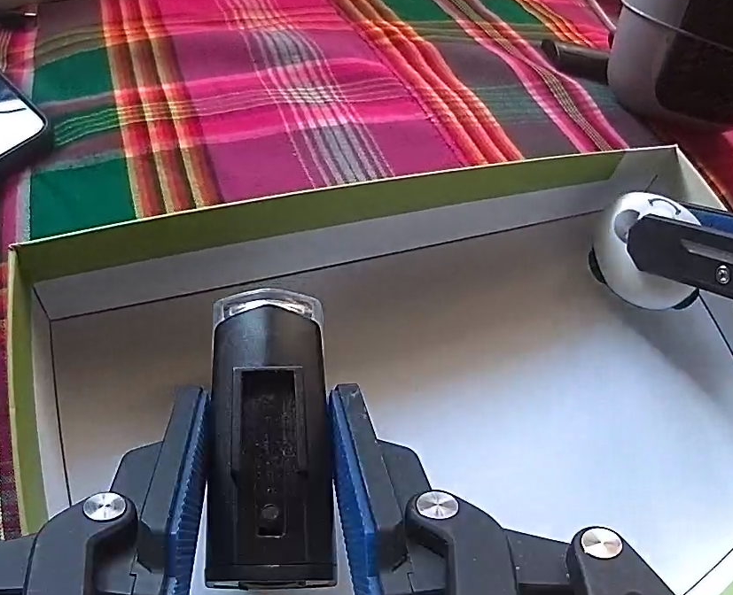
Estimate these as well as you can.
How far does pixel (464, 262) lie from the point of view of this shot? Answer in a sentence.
In this image, the depth of pixel (464, 262) is roughly 18.1 cm.
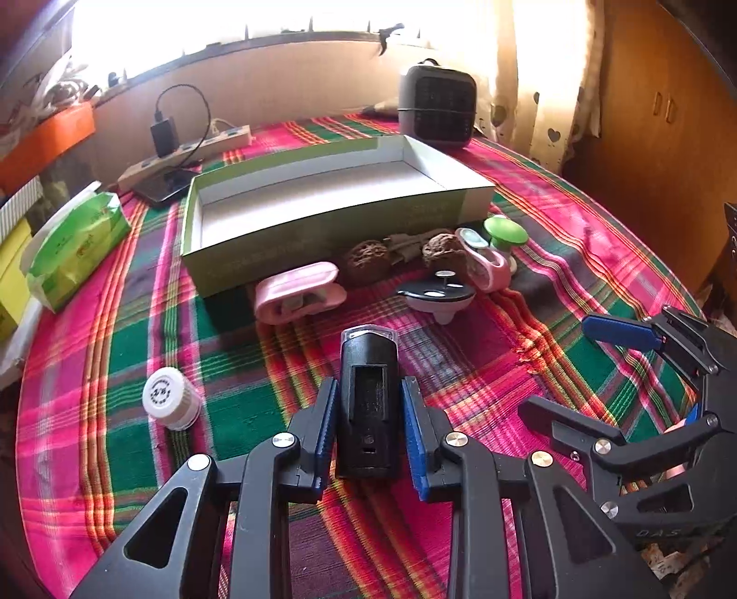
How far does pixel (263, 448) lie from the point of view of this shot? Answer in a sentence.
In this image, the depth of pixel (263, 448) is roughly 7.3 cm.
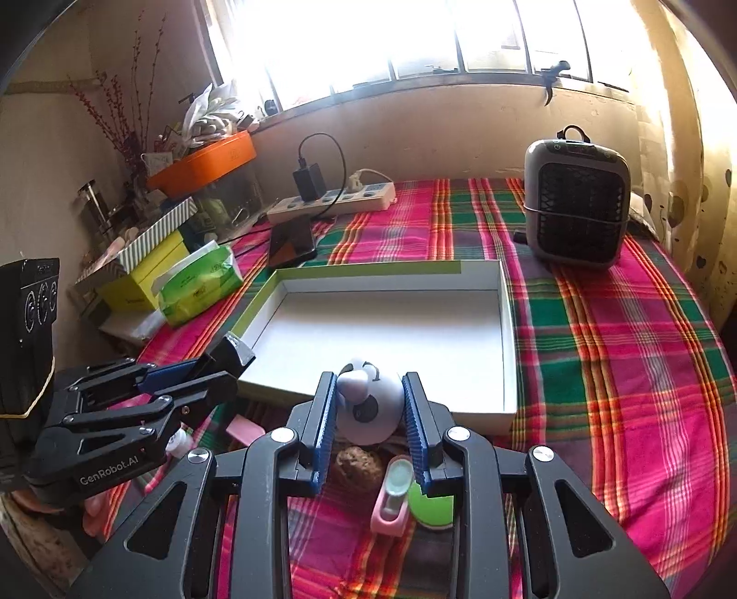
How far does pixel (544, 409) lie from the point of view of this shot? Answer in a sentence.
In this image, the depth of pixel (544, 409) is roughly 15.8 cm.
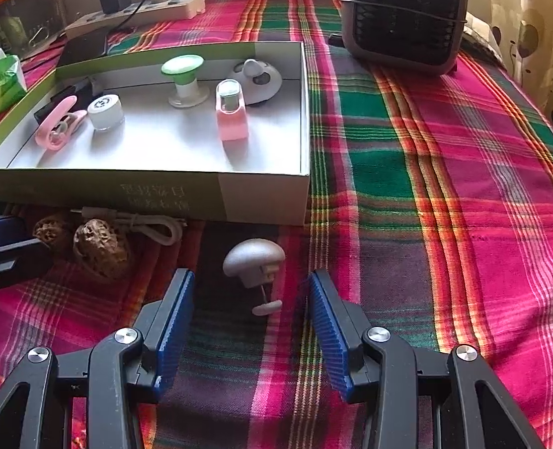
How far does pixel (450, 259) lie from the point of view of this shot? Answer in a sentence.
In this image, the depth of pixel (450, 259) is roughly 13.8 cm.
